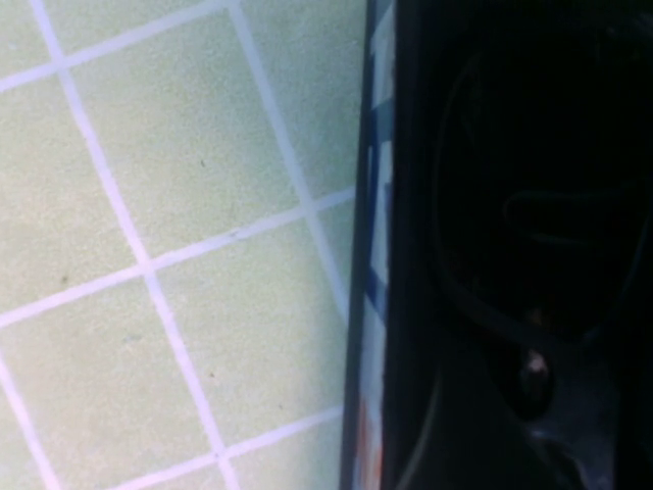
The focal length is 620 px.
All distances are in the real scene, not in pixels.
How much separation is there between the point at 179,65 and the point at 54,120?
31mm

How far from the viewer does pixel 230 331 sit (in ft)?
0.478

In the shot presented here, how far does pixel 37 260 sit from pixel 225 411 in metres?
0.056

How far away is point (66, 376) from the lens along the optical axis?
0.147 metres

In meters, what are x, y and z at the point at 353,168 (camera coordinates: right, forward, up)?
(0.007, 0.141, 0.020)

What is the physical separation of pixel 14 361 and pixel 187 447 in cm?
4.5

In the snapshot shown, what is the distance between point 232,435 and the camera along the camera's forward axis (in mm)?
149

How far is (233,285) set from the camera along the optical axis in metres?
0.144

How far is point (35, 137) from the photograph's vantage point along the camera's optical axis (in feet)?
0.459

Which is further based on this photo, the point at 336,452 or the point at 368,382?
the point at 336,452

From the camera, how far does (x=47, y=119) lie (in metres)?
0.140

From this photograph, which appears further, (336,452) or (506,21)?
(336,452)

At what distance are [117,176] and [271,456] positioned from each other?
0.075 metres

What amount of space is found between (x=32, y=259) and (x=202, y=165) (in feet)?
0.147

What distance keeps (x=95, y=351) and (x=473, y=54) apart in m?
0.107

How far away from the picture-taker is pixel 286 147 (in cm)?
14.1

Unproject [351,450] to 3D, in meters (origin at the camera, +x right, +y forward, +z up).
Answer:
(0.006, 0.148, -0.046)

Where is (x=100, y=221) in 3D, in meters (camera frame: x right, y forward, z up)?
(-0.051, 0.142, 0.009)

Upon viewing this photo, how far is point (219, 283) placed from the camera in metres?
0.144

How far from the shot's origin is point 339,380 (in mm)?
147
